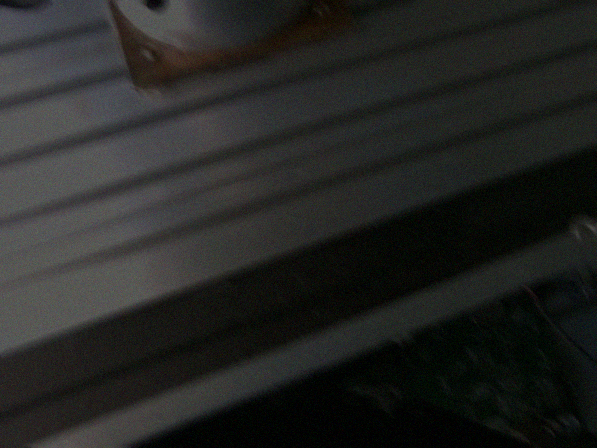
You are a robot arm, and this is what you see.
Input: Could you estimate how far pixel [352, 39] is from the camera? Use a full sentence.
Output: The range from the camera to pixel [352, 39] is 0.265 m.
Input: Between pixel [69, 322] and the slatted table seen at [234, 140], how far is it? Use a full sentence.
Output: Taking depth into account, the slatted table seen at [234, 140] and pixel [69, 322] are 0.151 m apart.
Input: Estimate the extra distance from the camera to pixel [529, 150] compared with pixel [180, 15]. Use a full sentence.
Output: Relative to pixel [180, 15], pixel [529, 150] is further back by 0.034 m.
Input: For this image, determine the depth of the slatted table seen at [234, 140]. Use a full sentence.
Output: The distance between the lens and the slatted table seen at [234, 140] is 0.244 m.
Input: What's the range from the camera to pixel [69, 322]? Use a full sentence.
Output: The depth of pixel [69, 322] is 0.217 m.
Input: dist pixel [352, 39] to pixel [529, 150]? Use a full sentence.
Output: A straight line from pixel [352, 39] to pixel [529, 150] would be 0.149 m long.
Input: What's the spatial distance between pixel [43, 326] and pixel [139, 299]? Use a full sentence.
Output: distance from pixel [43, 326] to pixel [139, 299] is roughly 0.056 m
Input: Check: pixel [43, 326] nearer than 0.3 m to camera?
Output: Yes.
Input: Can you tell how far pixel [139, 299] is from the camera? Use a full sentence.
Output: As far as I can tell, pixel [139, 299] is 0.223 m from the camera.
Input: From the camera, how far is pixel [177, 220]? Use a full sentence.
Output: From the lens, pixel [177, 220] is about 0.233 m away.
